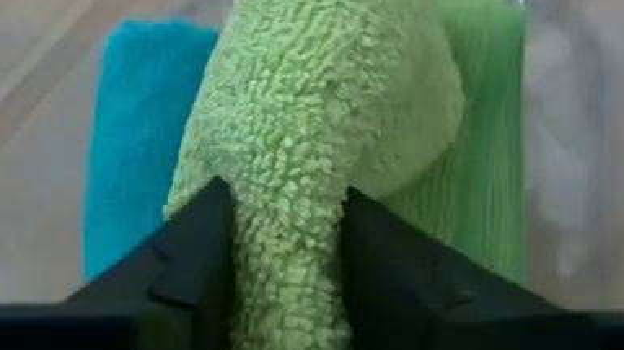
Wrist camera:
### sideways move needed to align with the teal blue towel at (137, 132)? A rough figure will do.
Left 4 centimeters.

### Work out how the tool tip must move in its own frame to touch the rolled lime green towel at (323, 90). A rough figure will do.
Right 0 centimeters, up 3 centimeters, back 1 centimeter.

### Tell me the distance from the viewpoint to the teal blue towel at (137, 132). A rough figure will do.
13 centimeters.

